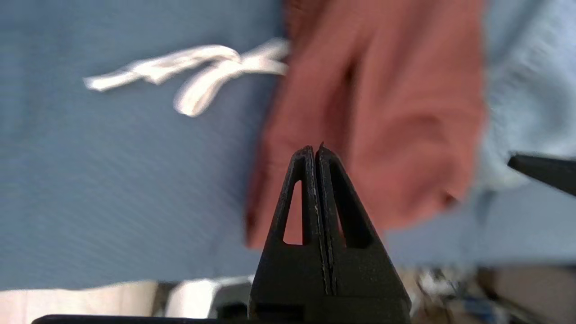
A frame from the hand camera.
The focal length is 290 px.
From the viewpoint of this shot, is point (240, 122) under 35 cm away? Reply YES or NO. YES
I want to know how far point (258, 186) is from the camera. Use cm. 25.0 cm
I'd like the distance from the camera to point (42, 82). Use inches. 8.4 in
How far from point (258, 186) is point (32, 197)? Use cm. 18.1 cm
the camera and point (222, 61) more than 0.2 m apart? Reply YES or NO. YES
